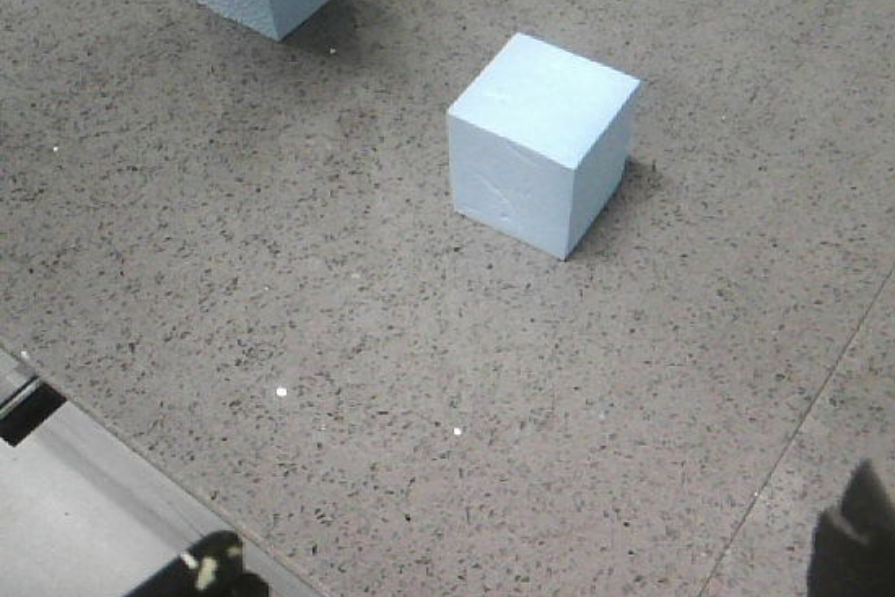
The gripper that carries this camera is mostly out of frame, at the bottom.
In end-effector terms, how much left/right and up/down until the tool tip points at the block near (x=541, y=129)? 0.5 cm to the right, then 4.6 cm up
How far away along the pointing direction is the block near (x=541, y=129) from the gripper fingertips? Around 23.5 cm
